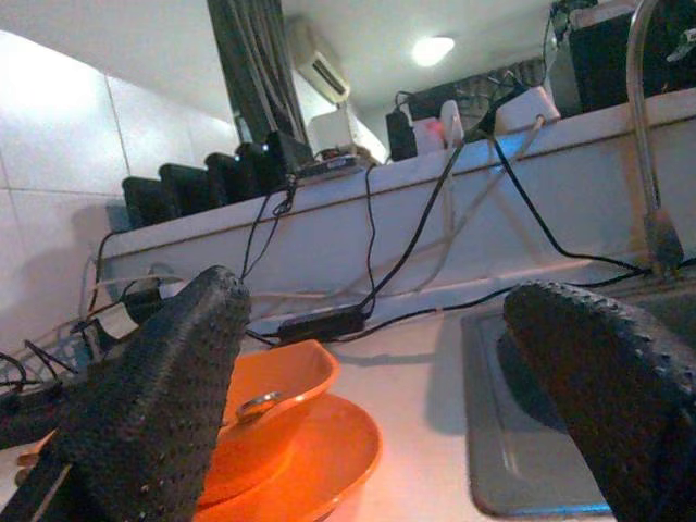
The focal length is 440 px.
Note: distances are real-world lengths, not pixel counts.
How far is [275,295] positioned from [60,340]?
340mm

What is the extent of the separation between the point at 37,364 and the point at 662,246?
85.8 cm

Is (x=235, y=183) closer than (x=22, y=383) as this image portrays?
No

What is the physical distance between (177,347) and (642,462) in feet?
0.236

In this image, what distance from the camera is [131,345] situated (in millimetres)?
70

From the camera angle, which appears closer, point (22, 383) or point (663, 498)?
point (663, 498)

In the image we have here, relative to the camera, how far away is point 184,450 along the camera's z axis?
0.229ft

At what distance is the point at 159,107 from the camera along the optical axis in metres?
1.062

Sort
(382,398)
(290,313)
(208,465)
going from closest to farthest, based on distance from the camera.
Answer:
(208,465) < (382,398) < (290,313)

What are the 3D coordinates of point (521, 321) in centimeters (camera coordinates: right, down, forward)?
(3.8, 1.4, 9.8)

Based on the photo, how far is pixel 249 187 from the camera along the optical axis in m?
0.773

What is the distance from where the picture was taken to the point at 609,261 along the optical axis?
583 millimetres

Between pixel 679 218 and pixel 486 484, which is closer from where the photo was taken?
pixel 486 484

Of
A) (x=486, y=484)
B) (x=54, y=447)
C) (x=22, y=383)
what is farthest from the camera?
(x=22, y=383)

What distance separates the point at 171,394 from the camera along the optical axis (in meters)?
0.066

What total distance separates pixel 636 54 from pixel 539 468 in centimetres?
50.5

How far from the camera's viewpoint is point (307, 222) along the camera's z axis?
698mm

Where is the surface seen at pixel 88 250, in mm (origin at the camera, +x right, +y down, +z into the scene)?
(-465, -15, 778)

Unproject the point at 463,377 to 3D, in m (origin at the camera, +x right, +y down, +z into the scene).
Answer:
(0.103, 0.108, 0.399)

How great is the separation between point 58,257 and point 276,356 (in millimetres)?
542

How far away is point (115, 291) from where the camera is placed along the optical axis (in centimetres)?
76.6

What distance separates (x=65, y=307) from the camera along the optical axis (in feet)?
2.348

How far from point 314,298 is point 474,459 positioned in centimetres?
46.4
